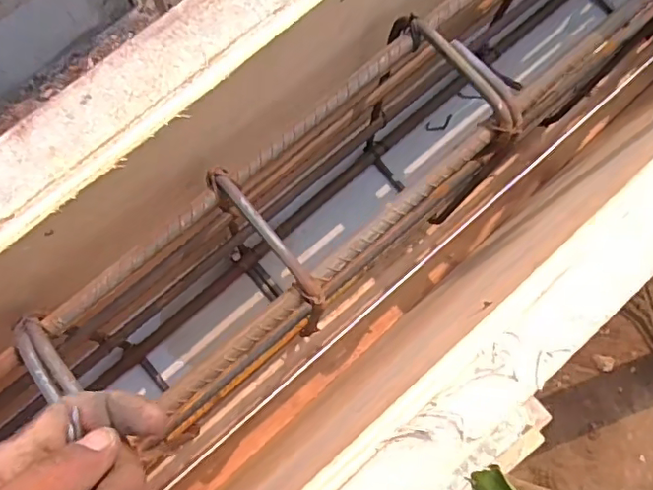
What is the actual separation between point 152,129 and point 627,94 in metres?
0.561

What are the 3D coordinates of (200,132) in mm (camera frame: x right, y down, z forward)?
(-75, -66, 330)

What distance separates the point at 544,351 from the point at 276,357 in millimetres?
336

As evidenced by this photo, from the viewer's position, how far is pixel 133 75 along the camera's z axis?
0.966 ft

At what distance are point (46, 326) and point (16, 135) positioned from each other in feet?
0.358

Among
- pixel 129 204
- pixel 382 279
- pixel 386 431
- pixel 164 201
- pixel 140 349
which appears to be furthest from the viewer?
pixel 382 279

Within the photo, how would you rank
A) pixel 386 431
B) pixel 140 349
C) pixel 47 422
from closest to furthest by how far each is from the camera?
pixel 47 422
pixel 386 431
pixel 140 349

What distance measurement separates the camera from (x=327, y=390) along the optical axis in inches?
22.64

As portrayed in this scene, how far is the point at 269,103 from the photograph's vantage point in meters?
0.369

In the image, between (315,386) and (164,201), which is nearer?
(164,201)

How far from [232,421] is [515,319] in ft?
1.177

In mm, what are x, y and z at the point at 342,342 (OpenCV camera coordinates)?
(15, 100, 579)

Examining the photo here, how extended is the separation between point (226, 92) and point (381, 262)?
1.077 feet

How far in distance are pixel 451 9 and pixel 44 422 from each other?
0.340 metres

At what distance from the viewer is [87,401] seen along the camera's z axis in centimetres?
23.0

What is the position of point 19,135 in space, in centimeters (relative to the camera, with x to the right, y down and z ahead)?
(-15.7, -5.6, 28.1)

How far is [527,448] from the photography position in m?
1.161

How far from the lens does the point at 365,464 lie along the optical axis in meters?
0.269

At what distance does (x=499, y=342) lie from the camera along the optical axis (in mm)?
285

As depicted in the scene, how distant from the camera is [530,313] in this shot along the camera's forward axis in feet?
0.955

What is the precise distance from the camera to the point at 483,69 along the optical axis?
36.0cm

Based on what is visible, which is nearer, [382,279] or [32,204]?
[32,204]
